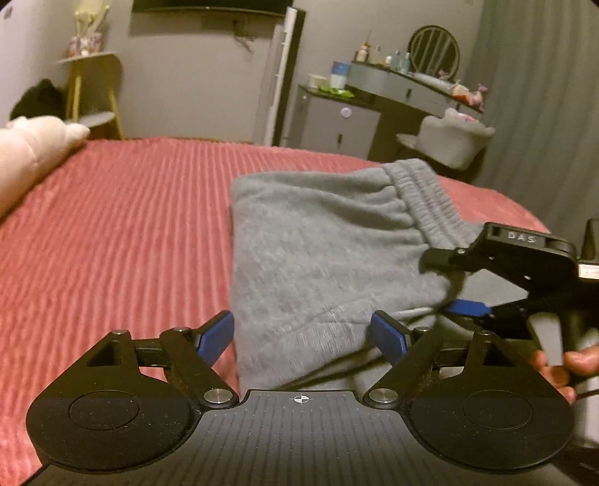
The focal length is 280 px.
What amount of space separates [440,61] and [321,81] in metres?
0.924

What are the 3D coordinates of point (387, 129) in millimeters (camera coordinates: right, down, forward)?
(489, -703, 1509)

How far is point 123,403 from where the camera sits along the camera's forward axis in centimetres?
5.0

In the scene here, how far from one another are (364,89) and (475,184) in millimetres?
937

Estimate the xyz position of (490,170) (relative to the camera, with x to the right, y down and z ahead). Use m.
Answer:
(1.168, -0.488, 1.443)

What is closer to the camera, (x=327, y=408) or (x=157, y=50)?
(x=327, y=408)

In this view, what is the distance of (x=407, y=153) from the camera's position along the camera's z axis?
1.603 metres

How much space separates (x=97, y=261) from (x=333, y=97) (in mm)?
1417

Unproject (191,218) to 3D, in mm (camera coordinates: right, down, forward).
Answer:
(-137, -36, 320)

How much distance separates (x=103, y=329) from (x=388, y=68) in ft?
5.523

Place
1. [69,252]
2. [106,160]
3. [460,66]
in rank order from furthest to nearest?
[460,66] > [106,160] > [69,252]

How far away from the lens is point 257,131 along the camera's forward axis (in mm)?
1761

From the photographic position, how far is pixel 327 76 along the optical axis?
154.9 centimetres

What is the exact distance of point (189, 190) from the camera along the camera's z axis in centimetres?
37.0

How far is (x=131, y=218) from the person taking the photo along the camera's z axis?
293mm

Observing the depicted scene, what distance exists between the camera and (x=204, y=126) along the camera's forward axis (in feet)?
5.634

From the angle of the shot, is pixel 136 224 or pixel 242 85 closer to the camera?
pixel 136 224

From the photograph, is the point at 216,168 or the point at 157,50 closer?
the point at 216,168

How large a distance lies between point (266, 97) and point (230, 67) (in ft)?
1.086

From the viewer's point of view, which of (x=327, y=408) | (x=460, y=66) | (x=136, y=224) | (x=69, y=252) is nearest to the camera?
(x=327, y=408)

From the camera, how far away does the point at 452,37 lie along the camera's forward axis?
54.82 inches

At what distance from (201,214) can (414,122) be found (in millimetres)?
1571

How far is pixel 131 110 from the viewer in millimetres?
1499
